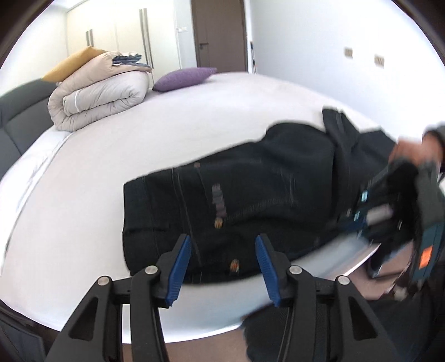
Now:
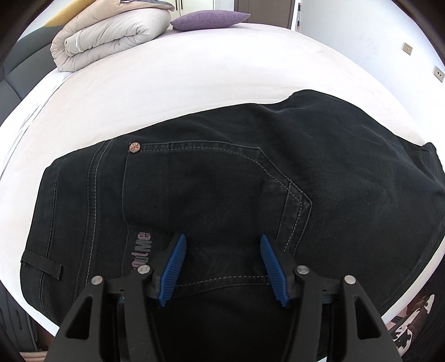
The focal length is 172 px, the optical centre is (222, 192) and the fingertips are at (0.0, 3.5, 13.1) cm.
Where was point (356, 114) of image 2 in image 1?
[314, 131]
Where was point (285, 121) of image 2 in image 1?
[275, 150]
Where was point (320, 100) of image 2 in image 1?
[287, 127]
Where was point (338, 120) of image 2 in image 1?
[306, 139]
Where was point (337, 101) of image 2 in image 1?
[298, 125]
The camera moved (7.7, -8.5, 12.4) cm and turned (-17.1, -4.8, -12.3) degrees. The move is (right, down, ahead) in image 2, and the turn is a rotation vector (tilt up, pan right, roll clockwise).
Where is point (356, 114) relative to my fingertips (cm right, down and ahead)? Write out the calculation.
Match in image 1: (314, 131)
Lens distortion: too large to triangulate
Depth ≈ 17.8 cm
Right of the camera ≈ 20.2 cm
Down from the camera ≈ -11.8 cm
From the fingertips = (right, down, depth) - fingertips = (20.2, -11.8, 17.8) - (0.0, 3.5, 13.1) = (20.2, -15.3, 4.7) cm
Between the fingers? no
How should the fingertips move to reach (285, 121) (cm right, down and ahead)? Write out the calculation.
Match in image 1: (275, 150)
Lens distortion: too large to triangulate
Depth ≈ 15.3 cm
Right of the camera ≈ 6.2 cm
Down from the camera ≈ -7.1 cm
From the fingertips = (right, down, depth) - fingertips = (6.2, -7.1, 15.3) - (0.0, 3.5, 13.1) = (6.2, -10.6, 2.2) cm
Between the fingers? no
